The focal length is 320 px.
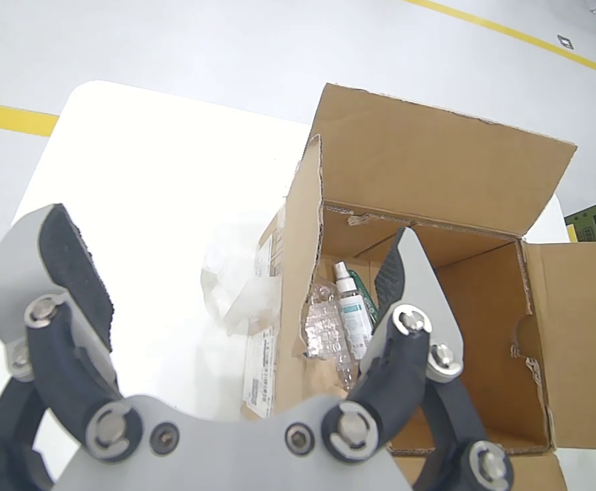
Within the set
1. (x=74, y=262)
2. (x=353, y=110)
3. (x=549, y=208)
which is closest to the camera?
(x=74, y=262)

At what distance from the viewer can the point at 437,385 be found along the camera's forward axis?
94mm

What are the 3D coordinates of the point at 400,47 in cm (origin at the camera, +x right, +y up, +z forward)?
(56.9, 109.0, 175.4)

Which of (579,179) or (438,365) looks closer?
(438,365)

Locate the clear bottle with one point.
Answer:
(320, 319)

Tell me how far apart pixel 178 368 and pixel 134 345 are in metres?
0.065

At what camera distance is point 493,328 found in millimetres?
455

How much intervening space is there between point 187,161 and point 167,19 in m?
1.298

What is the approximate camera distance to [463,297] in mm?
507

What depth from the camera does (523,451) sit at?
14.29 inches

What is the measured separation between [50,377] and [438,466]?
0.094 metres

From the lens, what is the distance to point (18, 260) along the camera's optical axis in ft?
0.239

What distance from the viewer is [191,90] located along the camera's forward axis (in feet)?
4.051

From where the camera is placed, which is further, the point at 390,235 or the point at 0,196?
the point at 0,196

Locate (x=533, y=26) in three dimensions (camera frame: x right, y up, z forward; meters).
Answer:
(1.707, 1.565, 2.319)

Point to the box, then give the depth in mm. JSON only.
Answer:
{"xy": [486, 286], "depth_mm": 472}

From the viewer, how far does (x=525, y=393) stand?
1.323ft

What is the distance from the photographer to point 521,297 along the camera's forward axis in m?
0.427

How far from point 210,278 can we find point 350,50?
163.3 cm
